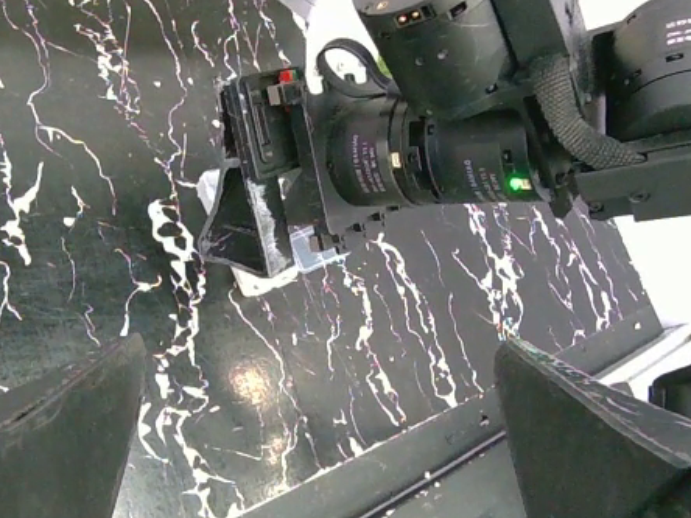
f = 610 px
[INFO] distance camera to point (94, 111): 38.4cm.
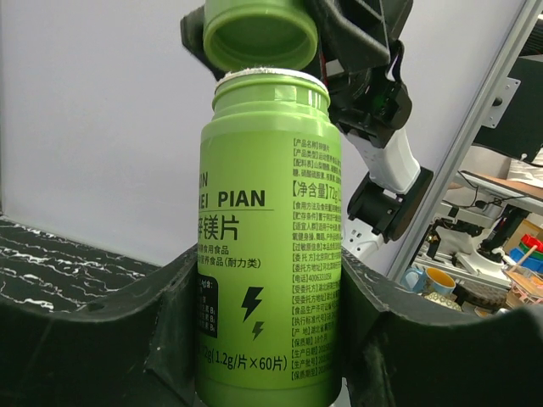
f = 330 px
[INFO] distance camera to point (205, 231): 10.3cm.
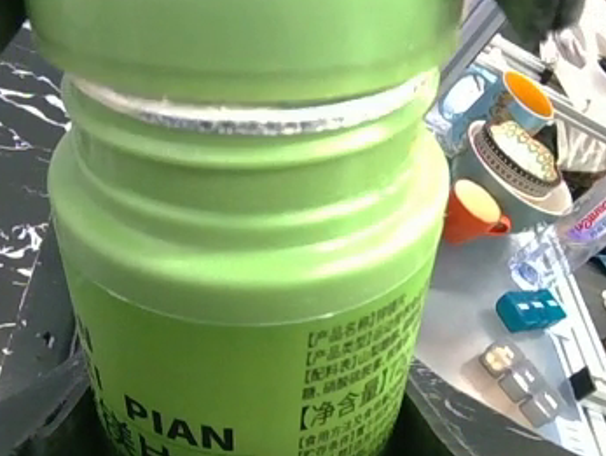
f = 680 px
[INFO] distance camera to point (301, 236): 7.0cm.
